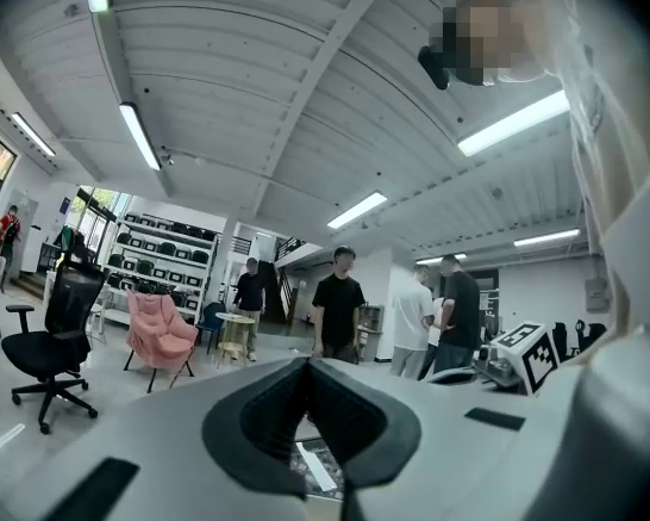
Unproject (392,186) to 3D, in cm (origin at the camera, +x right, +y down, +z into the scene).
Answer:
(98.3, -107.2, 248.2)

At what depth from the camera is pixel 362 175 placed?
7.787 ft

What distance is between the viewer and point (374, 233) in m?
3.979

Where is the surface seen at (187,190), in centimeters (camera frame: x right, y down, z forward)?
(-270.3, -145.9, 289.2)

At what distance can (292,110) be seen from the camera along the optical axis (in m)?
1.378

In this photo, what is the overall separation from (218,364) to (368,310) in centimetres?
355.6

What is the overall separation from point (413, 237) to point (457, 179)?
2035 millimetres

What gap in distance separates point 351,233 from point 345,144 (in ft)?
7.186

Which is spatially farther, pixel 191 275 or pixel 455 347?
pixel 191 275

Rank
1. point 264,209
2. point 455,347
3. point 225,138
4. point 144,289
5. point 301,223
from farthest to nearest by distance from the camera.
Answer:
point 301,223
point 264,209
point 144,289
point 225,138
point 455,347

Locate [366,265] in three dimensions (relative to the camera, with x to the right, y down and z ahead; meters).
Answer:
(1.108, 0.124, 4.822)

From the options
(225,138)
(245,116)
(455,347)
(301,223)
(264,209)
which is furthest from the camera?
(301,223)

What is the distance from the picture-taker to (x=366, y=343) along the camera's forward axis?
12.587 ft

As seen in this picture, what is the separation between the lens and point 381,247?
15.032ft

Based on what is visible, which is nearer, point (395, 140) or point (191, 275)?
point (395, 140)

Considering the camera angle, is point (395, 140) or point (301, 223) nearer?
point (395, 140)

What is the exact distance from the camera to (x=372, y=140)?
179.0 cm

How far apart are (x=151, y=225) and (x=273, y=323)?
3.574 m

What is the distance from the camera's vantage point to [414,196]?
255.8 centimetres

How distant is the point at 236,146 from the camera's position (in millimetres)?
1962

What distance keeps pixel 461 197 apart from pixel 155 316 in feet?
14.328

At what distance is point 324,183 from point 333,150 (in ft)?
2.079

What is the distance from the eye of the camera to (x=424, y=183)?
2.272 metres
